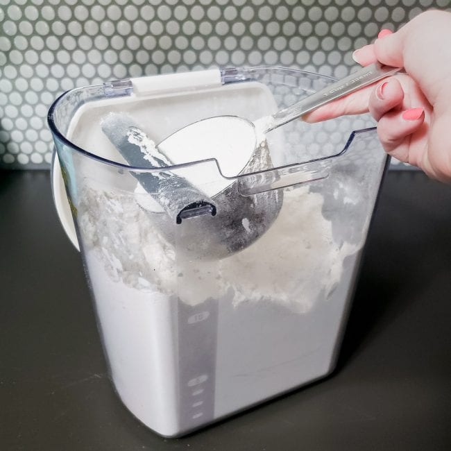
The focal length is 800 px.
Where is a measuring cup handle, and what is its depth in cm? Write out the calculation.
Location: (333, 93)
Endpoints: (266, 130), (400, 68)
Size in pixels = sqrt((400 - 266)^2 + (130 - 68)^2) = 148 px
Physical size: about 10.3 cm
Depth = focal length * physical size / size in pixels = 800 * 10.3 / 148 = 55.7 cm
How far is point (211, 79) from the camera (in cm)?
64.6
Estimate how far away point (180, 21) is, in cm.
82.2
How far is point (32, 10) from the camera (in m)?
0.82
